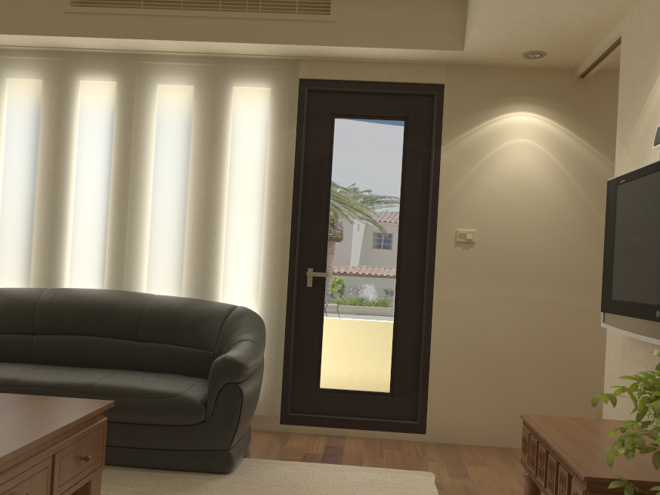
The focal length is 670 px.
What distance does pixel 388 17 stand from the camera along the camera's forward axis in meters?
4.38

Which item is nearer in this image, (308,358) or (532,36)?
(532,36)

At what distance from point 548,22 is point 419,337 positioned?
215 cm

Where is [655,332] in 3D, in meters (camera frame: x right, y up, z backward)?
(1.36, -0.35, -2.78)

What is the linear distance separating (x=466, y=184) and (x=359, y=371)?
150cm

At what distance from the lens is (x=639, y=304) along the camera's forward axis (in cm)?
292

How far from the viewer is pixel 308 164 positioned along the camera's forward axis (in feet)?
15.5

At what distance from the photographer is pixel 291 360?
15.2 ft

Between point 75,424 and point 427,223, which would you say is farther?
point 427,223

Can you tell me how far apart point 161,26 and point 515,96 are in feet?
7.99

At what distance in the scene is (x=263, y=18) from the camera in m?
4.43

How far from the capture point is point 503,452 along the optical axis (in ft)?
14.4

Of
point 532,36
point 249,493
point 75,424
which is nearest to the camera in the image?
point 75,424

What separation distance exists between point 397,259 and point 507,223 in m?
0.79

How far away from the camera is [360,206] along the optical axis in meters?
4.71

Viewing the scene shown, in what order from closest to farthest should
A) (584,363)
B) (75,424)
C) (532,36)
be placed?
(75,424)
(532,36)
(584,363)

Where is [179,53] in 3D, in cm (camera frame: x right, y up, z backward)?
(-105, 136, -472)

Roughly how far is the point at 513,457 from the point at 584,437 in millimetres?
1575

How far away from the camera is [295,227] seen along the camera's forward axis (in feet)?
15.4

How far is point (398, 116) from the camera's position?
15.4ft

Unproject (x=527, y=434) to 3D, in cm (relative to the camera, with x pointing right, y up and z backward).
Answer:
(92, -87, -311)

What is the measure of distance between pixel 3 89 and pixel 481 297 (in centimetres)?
368
